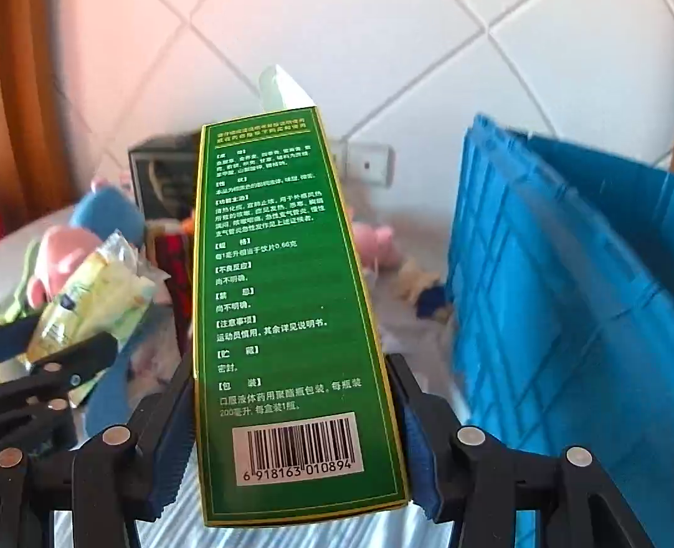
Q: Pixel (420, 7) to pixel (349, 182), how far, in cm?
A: 36.4
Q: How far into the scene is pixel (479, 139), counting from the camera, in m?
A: 0.358
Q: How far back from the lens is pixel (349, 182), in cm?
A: 73.6
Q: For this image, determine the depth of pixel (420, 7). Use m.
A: 0.535
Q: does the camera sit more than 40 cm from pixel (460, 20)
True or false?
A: True.
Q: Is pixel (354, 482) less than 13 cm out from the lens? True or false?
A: True.
